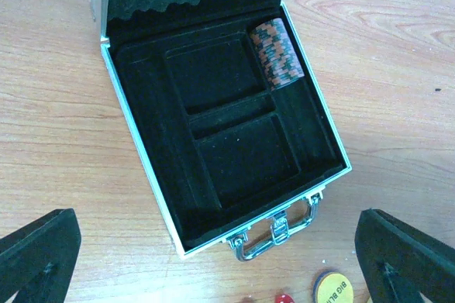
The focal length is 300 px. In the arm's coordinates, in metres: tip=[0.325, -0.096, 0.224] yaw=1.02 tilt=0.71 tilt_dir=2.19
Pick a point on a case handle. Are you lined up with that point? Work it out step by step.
Case handle: pixel (281, 231)
Going straight down, the gripper lands at: (147, 198)
Offset right in the picture ≈ 0.134 m
Offset up in the picture ≈ -0.034 m
Picture right, in the arm's axes = (cos(yaw), sin(yaw)) = (cos(1.02), sin(1.02)) = (0.523, 0.852)
Picture up, in the arm's axes = (-sin(yaw), cos(yaw)) = (-0.852, 0.523)
Move = offset right × picture right + offset up × picture up = 0.134 × (0.523, 0.852) + (-0.034) × (-0.852, 0.523) = (0.099, 0.096) m
Target = tip + move = (0.325, -0.096) + (0.099, 0.096) = (0.424, 0.000) m
Length of the move = √(0.099² + 0.096²) = 0.138 m
Lined up (within 0.02 m)? 0.138 ≥ 0.02, so no
